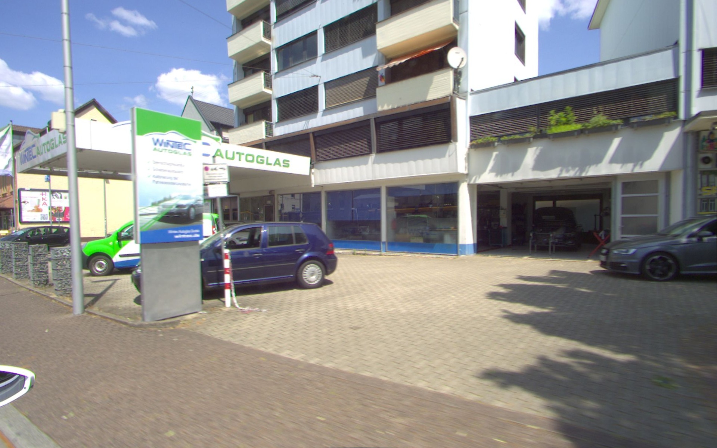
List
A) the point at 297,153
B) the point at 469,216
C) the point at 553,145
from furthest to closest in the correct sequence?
the point at 297,153
the point at 469,216
the point at 553,145

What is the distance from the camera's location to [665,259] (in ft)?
26.9

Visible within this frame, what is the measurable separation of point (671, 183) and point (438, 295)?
896 centimetres

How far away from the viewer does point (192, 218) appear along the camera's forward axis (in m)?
5.92

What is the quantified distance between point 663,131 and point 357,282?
9612 millimetres

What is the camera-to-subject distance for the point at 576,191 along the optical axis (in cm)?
1764

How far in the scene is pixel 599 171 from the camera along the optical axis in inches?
445

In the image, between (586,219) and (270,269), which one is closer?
(270,269)

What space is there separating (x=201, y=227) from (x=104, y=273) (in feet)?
23.1

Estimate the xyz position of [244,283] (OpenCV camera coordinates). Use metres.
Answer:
(-2.26, 1.00, 7.21)

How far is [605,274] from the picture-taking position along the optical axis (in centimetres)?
914

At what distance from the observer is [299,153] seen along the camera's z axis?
18.7 meters

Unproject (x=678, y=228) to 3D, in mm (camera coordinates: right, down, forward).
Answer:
(7749, -63, 8900)

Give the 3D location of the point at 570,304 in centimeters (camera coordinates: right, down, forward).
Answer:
(348, 116, 602)

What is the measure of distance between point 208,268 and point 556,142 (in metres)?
11.2

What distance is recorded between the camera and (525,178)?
41.3ft

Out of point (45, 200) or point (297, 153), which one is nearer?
point (297, 153)

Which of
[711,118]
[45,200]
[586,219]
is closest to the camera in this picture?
[711,118]

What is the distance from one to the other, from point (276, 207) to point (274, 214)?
4.22m

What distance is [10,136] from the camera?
2137 cm

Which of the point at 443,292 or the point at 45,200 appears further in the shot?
the point at 45,200

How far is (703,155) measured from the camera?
10.0 m

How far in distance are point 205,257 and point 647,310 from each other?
7.39m
